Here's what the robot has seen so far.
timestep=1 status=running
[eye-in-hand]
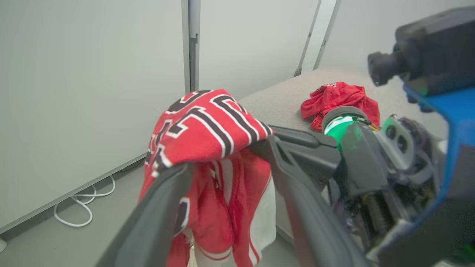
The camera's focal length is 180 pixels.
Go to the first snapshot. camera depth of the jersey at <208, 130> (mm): 92
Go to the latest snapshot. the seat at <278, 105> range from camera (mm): 562
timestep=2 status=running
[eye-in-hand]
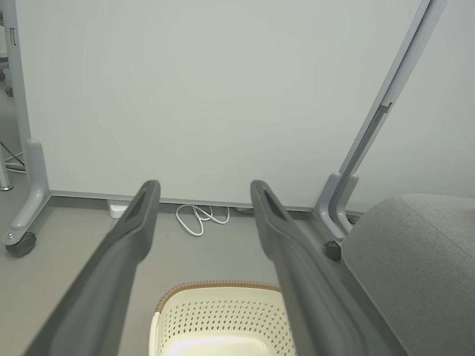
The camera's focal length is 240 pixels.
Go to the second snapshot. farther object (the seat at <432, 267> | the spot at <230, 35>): spot at <230, 35>
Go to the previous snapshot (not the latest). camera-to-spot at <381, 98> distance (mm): 697
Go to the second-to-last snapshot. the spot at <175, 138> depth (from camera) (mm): 88
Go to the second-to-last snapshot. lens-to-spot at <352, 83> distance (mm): 818
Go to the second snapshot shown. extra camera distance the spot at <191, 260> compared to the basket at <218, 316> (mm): 182
